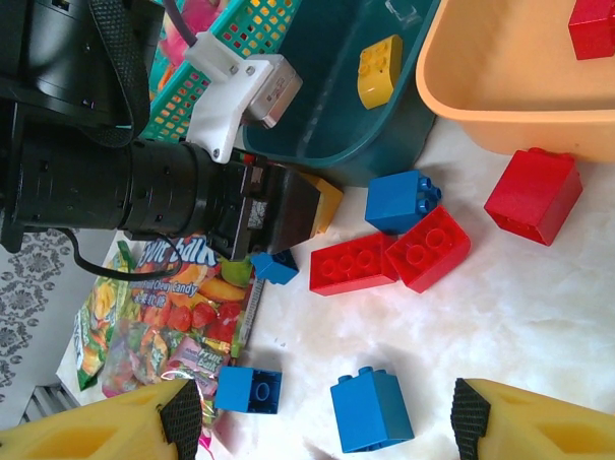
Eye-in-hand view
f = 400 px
Input: If you subtract the horizontal image position of the smaller blue brick at (247, 390) from that of the hollow blue square brick at (371, 413), measured from the left edge, is the result positive?
Output: Yes.
Input: After mirroring the image left-to-right, would the hollow blue square brick at (371, 413) sit to the right or left of the smaller blue brick at (247, 390)?
Output: Left.
Input: Turn this picture through a full turn: is the orange container at (500, 71) then on the right or left of it?
Output: Right.
